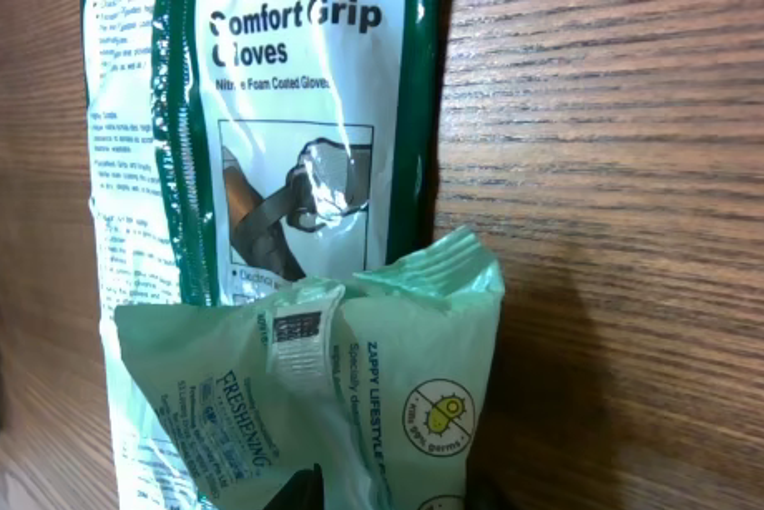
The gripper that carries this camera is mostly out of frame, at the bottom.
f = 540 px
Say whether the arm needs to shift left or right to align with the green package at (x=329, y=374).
left
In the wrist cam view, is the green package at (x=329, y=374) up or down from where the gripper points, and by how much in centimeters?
2.3 up
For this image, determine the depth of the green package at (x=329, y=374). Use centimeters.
8.8
